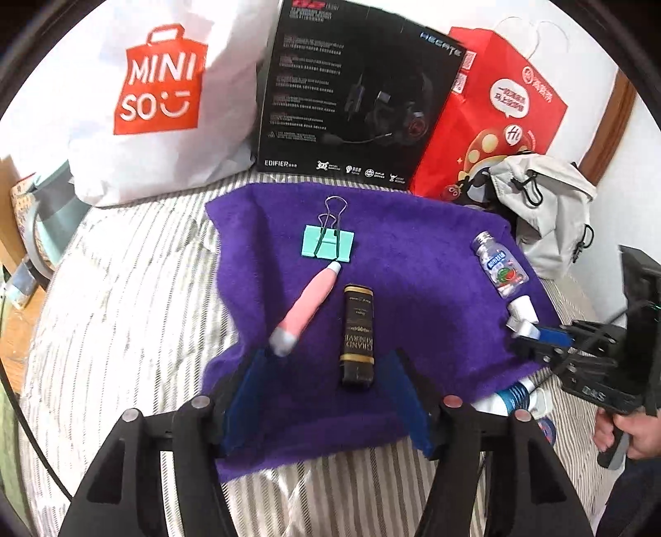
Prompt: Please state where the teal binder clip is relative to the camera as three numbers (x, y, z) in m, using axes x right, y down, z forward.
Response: 0.002, -0.035, 0.211

